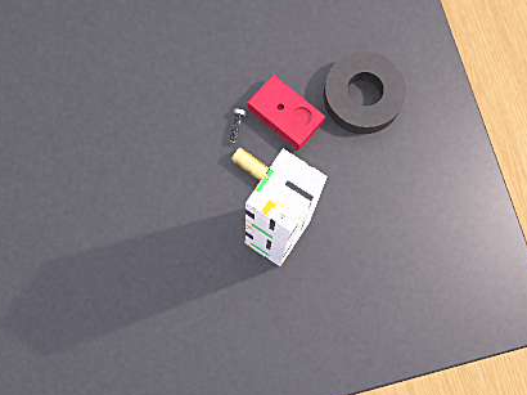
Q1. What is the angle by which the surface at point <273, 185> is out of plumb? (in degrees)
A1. around 90°

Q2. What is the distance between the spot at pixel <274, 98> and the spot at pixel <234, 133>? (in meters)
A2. around 0.046 m

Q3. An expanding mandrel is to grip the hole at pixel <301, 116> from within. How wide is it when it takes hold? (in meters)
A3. around 0.018 m

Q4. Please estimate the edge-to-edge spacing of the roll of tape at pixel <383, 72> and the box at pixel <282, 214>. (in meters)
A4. around 0.089 m

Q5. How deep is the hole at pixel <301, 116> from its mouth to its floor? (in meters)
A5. around 0.003 m

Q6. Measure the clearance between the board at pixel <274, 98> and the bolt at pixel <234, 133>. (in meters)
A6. around 0.005 m

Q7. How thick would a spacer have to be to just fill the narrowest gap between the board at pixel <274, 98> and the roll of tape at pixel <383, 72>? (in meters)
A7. around 0.008 m

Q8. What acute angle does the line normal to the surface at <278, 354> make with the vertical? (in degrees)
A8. around 0°

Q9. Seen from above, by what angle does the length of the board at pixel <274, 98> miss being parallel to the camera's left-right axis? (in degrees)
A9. around 41°

